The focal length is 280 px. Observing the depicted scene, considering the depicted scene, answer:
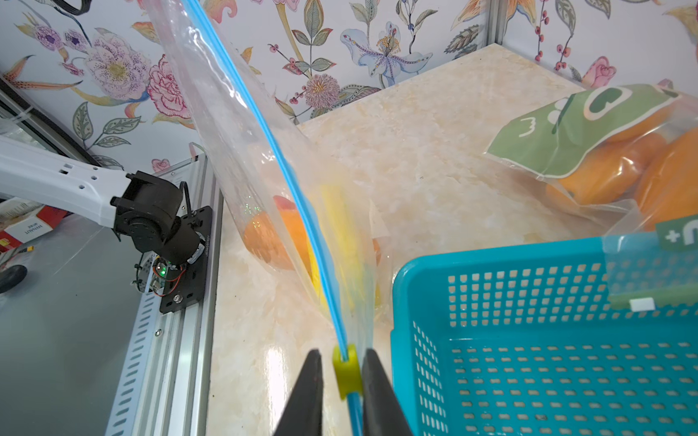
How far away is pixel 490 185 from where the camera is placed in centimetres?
41.7

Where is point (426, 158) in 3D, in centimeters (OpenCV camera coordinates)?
(13.7, -9.9, 49.0)

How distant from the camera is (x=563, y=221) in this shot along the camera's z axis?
0.355m

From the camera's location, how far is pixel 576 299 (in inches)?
10.20

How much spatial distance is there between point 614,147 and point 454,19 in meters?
0.538

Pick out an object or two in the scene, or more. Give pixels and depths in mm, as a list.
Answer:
- yellow-green slider [347,377]: 86 mm

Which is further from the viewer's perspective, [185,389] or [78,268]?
[78,268]

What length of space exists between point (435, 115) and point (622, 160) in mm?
329

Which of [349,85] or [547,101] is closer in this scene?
[547,101]

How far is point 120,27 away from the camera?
515 mm

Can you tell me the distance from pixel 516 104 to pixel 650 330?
38.1 cm

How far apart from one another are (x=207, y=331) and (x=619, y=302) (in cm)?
46.5

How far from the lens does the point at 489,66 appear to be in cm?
60.7

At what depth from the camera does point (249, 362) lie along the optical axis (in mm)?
358

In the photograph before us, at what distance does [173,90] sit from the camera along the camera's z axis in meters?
0.607

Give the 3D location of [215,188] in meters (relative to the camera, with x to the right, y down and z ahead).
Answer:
(-0.292, -0.061, 0.602)

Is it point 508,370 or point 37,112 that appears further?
point 37,112

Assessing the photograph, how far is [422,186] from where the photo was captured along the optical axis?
454 millimetres
